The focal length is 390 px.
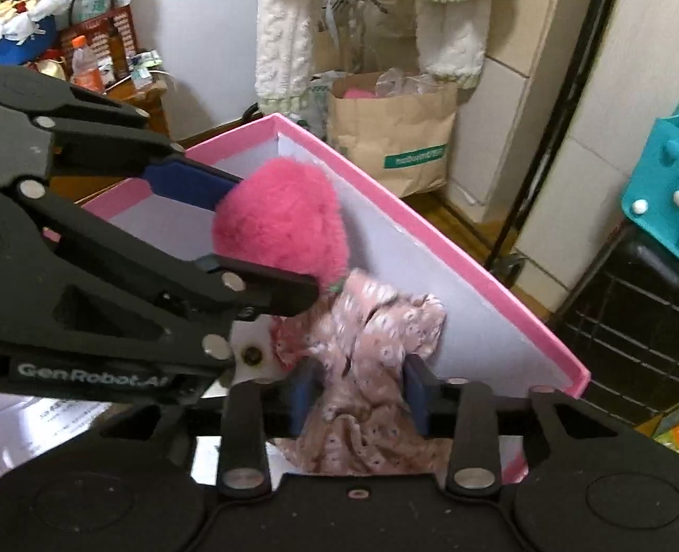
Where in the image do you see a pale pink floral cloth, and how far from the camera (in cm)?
[363,349], 13.9 cm

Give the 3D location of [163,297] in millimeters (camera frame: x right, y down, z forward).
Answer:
(-43, 5, 89)

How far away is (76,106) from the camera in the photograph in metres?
0.11

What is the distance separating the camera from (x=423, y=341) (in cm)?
15.4

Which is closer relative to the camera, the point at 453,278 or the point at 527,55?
the point at 453,278

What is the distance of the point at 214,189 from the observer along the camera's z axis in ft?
0.50

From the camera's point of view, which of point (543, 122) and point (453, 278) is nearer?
point (453, 278)

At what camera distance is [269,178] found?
147 millimetres

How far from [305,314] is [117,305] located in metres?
0.09

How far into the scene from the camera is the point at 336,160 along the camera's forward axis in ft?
0.60

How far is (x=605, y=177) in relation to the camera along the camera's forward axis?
660mm

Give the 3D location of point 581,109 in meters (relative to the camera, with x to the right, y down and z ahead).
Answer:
(0.485, -0.339, 0.627)

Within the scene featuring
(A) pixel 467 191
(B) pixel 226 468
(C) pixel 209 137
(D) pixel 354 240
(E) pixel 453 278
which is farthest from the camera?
(C) pixel 209 137

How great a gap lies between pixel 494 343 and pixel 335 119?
81.5 centimetres

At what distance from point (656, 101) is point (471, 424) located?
2.519ft

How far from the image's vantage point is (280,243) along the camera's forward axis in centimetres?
13.6

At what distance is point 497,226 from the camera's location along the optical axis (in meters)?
1.20
